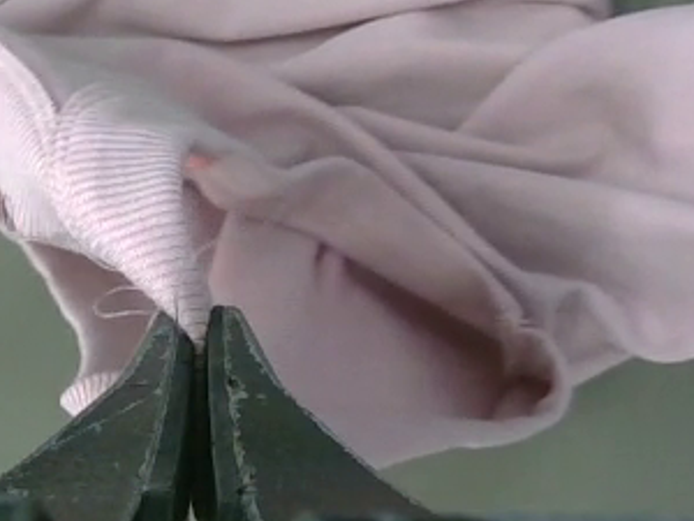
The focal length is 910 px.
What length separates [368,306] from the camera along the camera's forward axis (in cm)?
30.9

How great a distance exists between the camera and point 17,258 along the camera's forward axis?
404 millimetres

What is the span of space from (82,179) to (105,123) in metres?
0.013

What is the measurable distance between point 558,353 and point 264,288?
9.3 cm

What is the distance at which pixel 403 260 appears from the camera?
0.983 ft

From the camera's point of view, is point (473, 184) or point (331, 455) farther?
point (473, 184)

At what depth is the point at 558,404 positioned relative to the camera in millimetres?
292

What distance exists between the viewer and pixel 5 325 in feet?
1.309

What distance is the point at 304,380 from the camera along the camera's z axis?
0.972 ft

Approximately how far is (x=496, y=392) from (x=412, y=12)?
13.3 cm

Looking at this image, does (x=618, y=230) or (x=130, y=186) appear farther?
(x=618, y=230)

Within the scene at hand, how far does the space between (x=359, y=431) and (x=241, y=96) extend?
11.9cm

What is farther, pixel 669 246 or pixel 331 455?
pixel 669 246

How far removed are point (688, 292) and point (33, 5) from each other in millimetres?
259

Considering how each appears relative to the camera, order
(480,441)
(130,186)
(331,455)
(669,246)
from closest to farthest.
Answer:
(331,455) → (130,186) → (669,246) → (480,441)

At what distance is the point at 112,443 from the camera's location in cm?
8.8

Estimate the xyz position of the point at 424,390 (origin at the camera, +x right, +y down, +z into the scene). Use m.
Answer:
(0.025, 0.042, 0.308)

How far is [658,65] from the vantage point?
28.1cm

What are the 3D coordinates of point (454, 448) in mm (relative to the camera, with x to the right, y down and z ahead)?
(34, 60, 303)

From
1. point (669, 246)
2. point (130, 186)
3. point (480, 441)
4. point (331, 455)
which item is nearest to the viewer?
point (331, 455)

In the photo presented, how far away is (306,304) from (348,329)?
0.017 meters

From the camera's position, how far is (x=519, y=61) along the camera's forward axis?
0.996 feet

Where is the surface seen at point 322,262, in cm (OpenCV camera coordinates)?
(-0.9, 0.1, 30.7)
